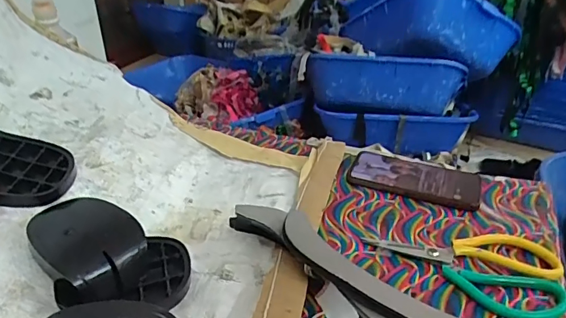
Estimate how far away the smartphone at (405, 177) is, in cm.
58.4
